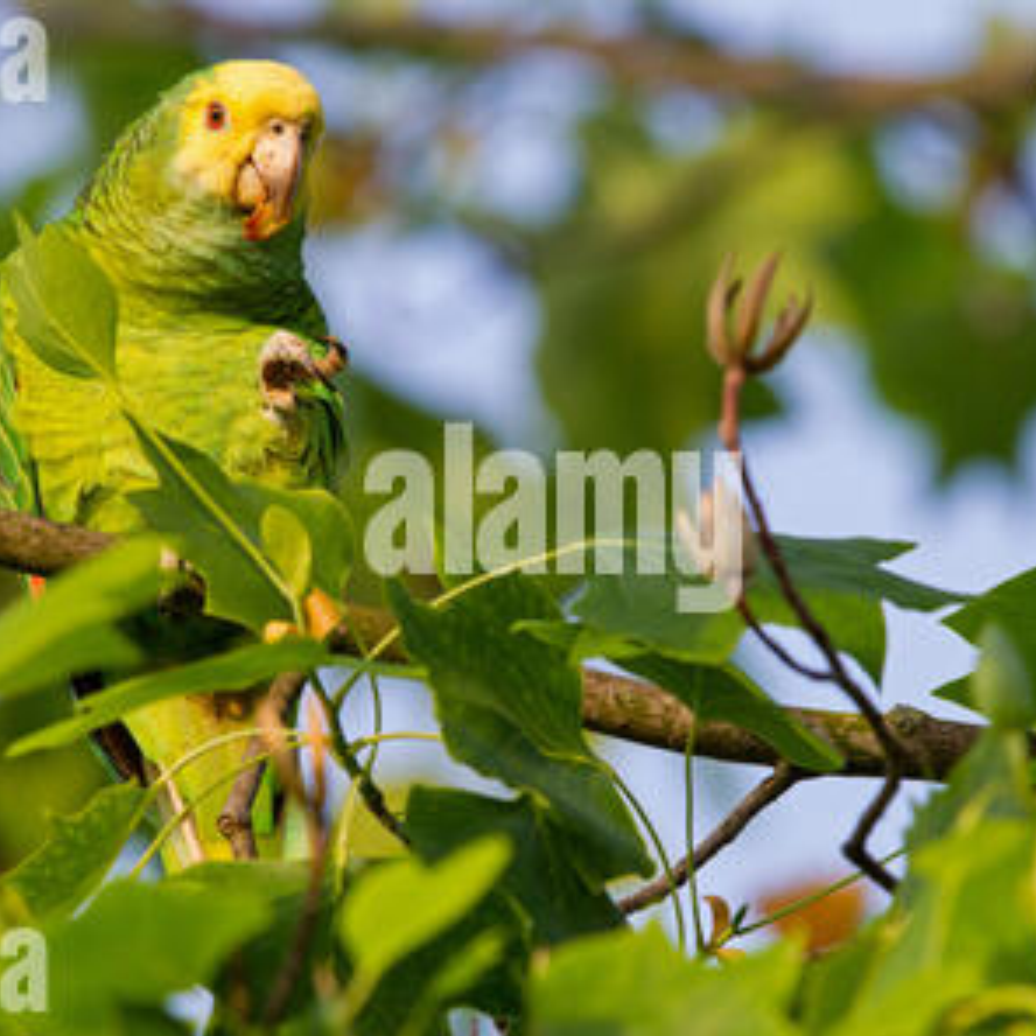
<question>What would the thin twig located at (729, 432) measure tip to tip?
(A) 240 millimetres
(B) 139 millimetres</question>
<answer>A</answer>
